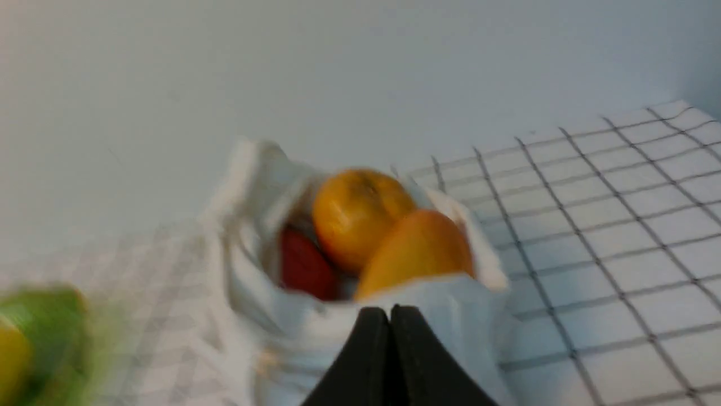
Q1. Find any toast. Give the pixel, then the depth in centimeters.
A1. toast not found

